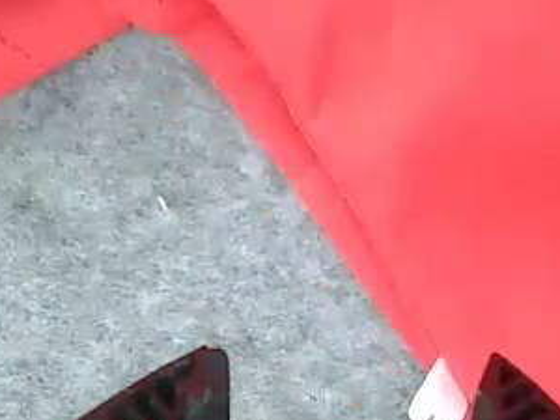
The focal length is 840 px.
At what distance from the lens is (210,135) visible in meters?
0.180

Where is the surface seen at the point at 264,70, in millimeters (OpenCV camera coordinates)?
(-3, -28, 168)

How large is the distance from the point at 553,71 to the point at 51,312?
0.129 meters

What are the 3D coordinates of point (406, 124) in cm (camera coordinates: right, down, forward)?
(2.6, -1.8, 17.5)

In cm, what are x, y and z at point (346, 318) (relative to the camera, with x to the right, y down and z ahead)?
(1.6, 2.6, 20.3)

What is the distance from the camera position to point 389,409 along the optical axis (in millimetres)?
217

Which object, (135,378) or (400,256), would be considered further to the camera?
(135,378)

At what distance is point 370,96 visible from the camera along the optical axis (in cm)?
17.0

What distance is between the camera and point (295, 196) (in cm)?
18.7

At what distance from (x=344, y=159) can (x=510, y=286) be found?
4.9 cm

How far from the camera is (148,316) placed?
20.7 cm

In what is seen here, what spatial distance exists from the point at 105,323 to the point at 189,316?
0.022m

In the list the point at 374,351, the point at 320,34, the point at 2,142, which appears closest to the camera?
the point at 320,34

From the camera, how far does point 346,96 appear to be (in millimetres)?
169

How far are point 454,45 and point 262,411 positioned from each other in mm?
109

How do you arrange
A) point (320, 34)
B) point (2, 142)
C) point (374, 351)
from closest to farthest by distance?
point (320, 34), point (2, 142), point (374, 351)

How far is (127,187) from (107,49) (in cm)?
3.2

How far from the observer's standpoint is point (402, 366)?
20.9cm

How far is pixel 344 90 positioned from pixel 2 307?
0.337ft

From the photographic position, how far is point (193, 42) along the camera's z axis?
0.168 metres

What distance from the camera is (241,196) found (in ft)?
0.615

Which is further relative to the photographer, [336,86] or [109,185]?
[109,185]

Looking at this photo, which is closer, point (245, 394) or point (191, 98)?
point (191, 98)
